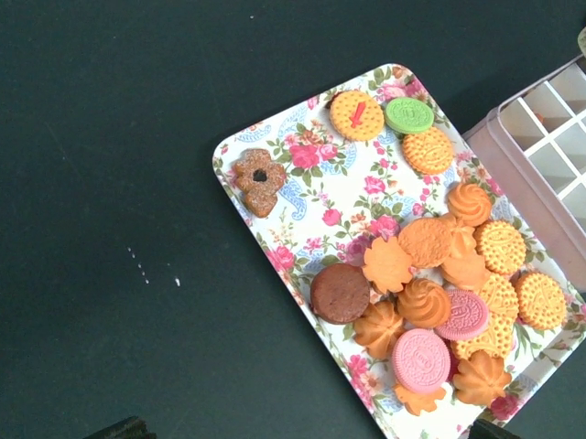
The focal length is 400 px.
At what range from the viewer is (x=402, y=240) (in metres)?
0.32

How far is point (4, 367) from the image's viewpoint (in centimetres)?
25.1

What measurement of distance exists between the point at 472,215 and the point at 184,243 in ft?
0.78

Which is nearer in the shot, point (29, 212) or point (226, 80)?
point (29, 212)

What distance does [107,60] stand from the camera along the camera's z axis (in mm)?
329

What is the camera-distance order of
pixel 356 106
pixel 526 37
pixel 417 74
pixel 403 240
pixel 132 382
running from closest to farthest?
pixel 132 382, pixel 403 240, pixel 356 106, pixel 417 74, pixel 526 37

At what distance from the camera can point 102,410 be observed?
0.833 feet

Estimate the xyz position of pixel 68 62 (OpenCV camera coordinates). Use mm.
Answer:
(-178, -125, 322)

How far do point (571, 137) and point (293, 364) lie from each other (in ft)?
1.05

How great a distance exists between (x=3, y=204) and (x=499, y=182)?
1.284ft

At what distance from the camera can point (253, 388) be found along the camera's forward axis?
0.28 meters

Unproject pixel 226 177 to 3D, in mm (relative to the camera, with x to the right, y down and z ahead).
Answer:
(-51, -32, 312)

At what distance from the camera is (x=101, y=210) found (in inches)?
11.47

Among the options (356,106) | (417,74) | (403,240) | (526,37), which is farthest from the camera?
(526,37)

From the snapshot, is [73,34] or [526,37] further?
[526,37]

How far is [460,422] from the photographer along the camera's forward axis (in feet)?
0.96

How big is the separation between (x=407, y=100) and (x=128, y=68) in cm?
24.2

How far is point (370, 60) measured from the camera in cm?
38.4

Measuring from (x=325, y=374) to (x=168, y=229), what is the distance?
156mm

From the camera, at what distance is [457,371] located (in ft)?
0.98

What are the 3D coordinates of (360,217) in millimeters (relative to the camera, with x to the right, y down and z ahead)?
(56, -2, 327)

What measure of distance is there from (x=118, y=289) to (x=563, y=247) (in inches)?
13.88

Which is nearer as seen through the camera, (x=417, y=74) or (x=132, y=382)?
(x=132, y=382)
